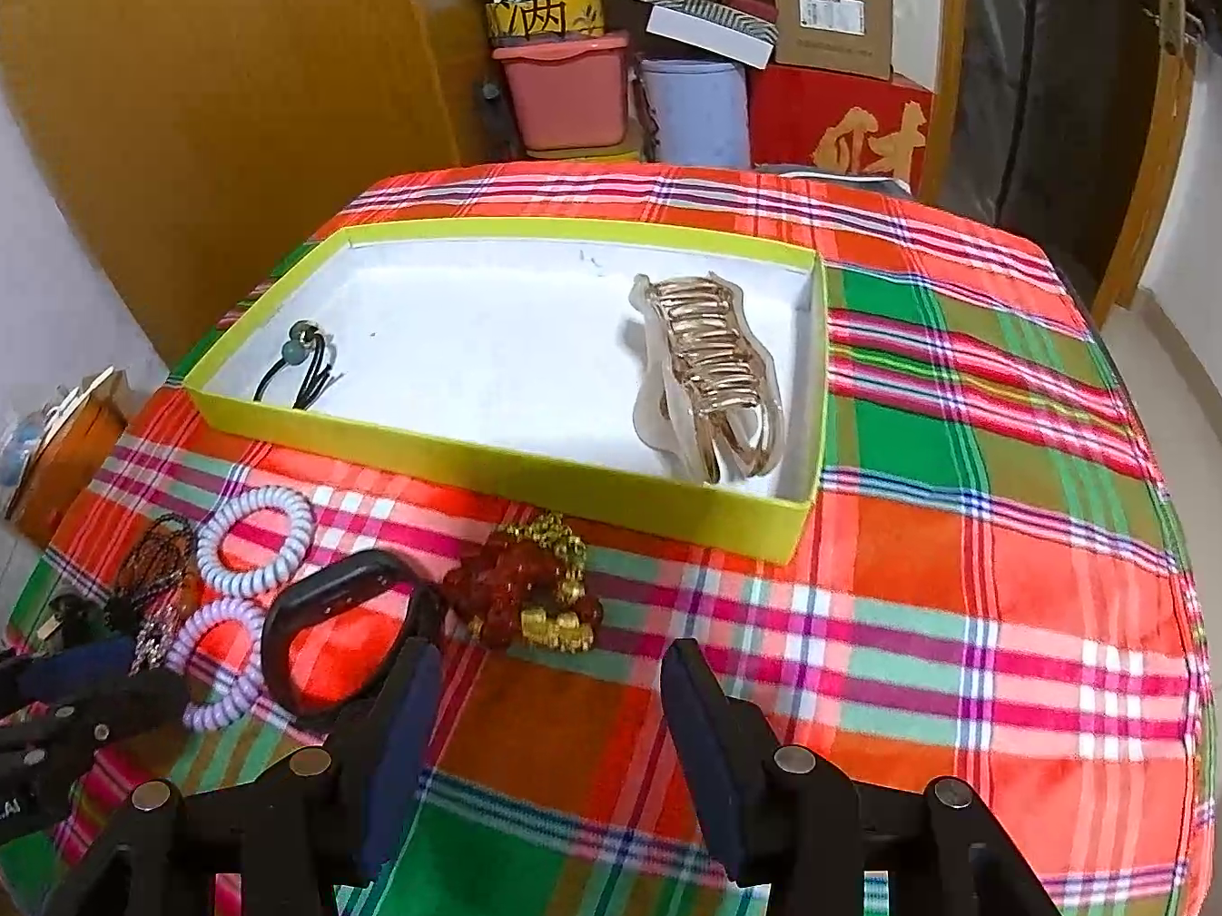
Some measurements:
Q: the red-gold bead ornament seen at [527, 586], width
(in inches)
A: 1.7in.
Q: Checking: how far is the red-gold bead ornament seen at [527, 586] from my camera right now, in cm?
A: 16.1cm.
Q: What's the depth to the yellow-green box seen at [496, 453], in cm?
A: 17.2cm.
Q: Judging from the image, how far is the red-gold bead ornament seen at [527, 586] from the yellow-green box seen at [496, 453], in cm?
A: 4.2cm.
